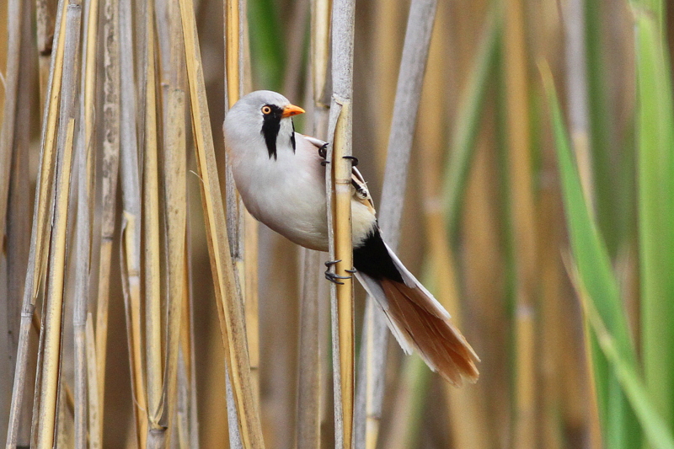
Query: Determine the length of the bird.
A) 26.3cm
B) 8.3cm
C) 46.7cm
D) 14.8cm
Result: D
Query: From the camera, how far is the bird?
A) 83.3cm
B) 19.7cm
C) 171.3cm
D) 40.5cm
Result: D
